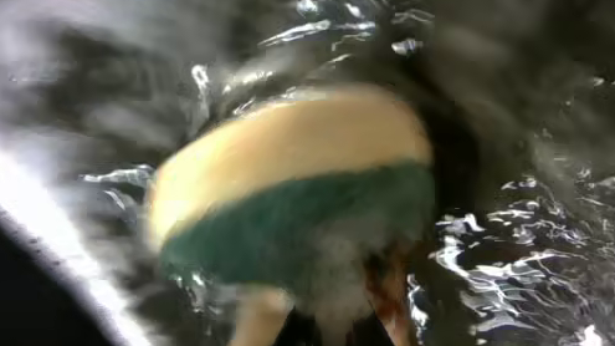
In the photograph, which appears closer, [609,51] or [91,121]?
[609,51]

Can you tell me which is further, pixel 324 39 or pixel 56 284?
pixel 56 284

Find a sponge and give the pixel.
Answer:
(298, 191)

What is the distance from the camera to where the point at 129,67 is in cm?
9.8

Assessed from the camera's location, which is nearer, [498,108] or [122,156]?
[498,108]

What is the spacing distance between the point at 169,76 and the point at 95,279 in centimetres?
6.8

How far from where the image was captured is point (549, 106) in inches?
3.03

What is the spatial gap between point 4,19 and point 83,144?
0.111 feet

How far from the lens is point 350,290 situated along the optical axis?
3.58 inches

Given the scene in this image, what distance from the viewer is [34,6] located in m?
0.10

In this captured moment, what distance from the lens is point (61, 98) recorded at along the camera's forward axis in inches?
4.10

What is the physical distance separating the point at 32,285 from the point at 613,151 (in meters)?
0.16

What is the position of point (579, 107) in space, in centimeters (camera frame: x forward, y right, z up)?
(7.6, 5.4, 1.3)

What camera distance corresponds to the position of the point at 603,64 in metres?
0.07

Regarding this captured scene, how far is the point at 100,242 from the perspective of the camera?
0.389 ft

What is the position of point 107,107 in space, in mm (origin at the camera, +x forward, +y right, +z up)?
(103, -49, 16)

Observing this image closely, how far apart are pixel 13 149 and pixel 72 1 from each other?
1.81 inches

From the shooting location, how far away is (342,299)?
9.0 centimetres
